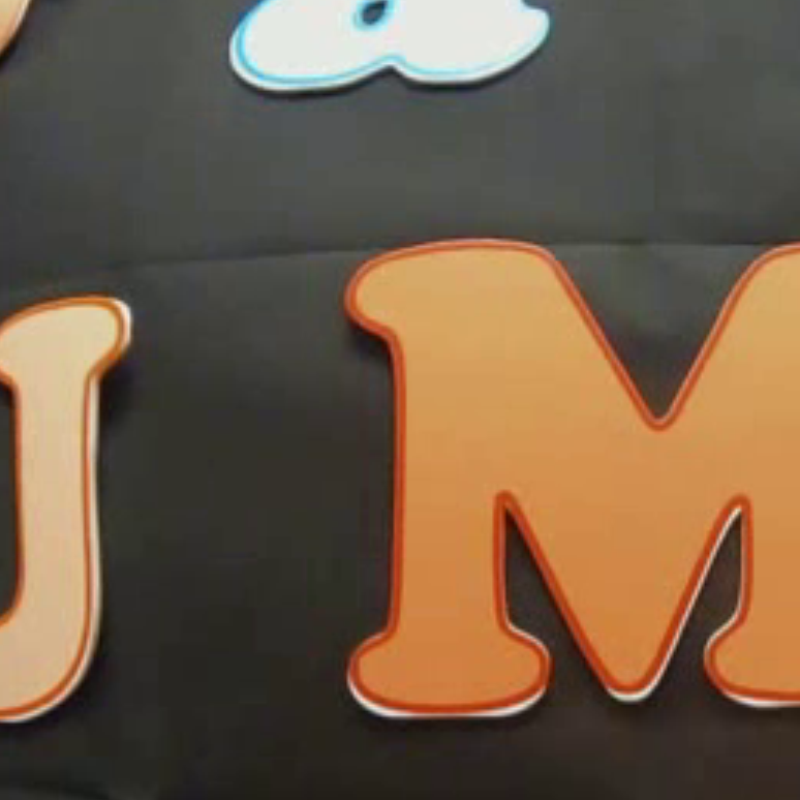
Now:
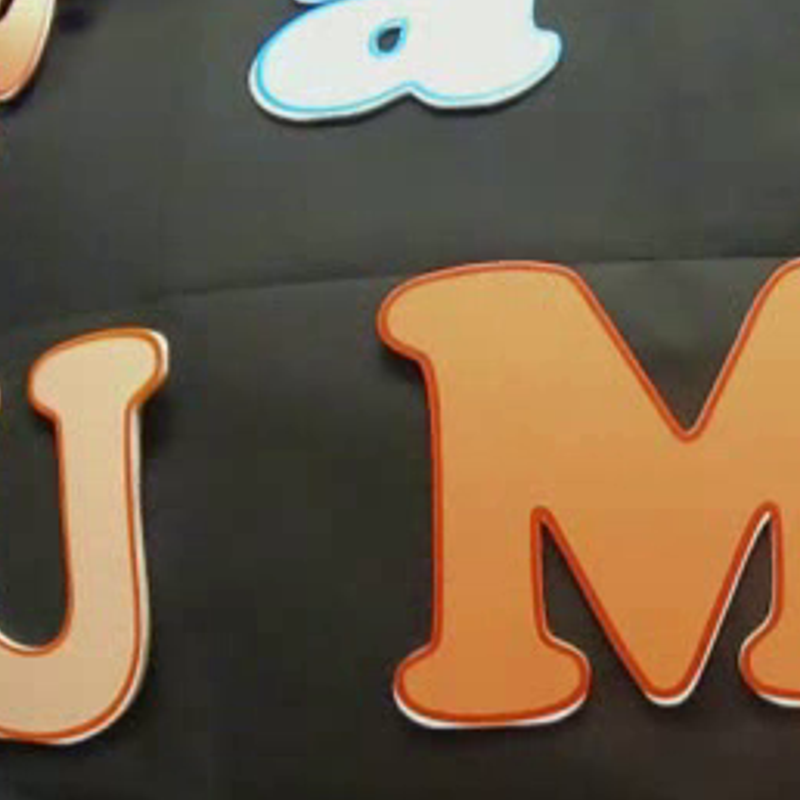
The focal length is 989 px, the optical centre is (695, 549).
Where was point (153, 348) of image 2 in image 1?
[116, 318]
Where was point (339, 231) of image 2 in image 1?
[312, 204]
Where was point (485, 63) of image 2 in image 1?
[470, 39]
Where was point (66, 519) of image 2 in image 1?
[21, 491]
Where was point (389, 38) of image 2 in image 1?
[374, 11]
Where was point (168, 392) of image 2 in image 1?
[130, 363]
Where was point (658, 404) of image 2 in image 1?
[630, 391]
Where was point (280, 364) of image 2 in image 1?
[245, 338]
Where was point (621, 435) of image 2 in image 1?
[591, 421]
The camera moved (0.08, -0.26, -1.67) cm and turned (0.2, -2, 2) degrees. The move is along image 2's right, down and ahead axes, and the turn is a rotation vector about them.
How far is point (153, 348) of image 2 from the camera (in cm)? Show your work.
Match in image 1: (116, 318)
Lens distortion: too large to triangulate
Depth ≈ 60.2 cm
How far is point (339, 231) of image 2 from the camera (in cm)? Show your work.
Match in image 1: (312, 204)
Lens distortion: too large to triangulate
Depth ≈ 61.5 cm
